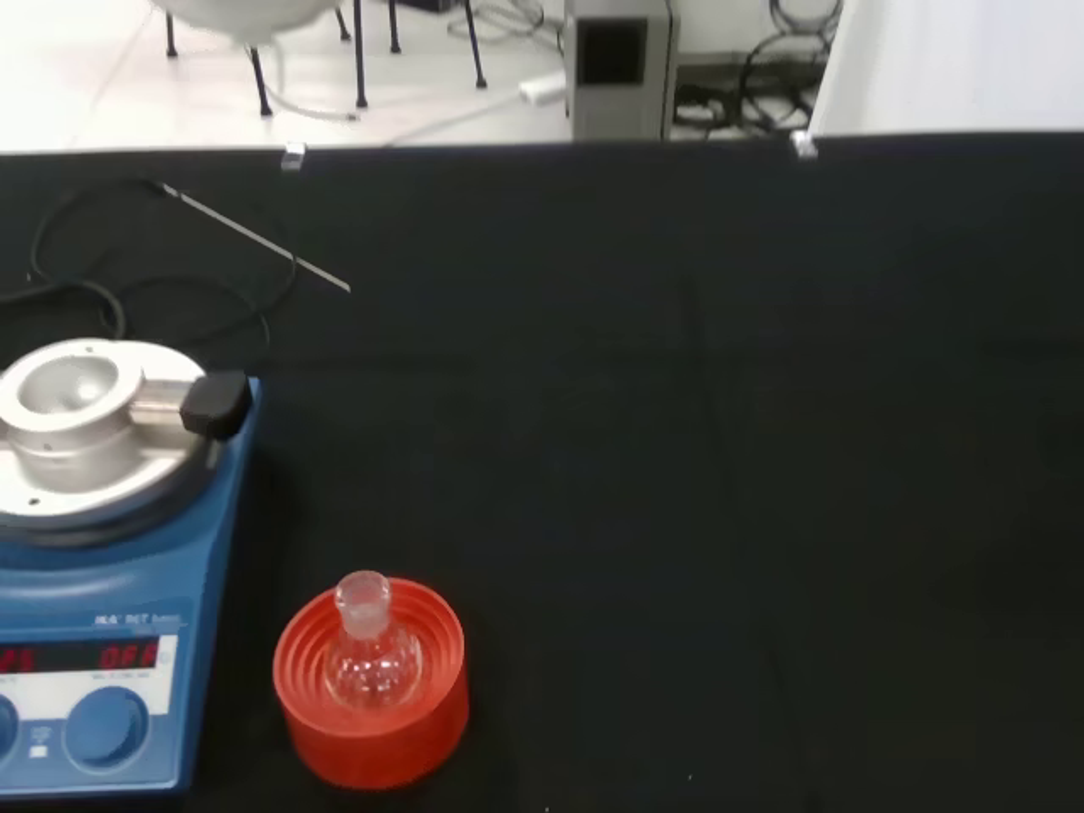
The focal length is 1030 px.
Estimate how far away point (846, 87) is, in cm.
193.5
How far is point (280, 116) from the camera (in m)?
2.38
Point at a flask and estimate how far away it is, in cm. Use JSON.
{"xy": [371, 649], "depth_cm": 50.6}
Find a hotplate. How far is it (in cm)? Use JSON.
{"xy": [83, 712], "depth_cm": 49.4}
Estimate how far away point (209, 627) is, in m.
0.54
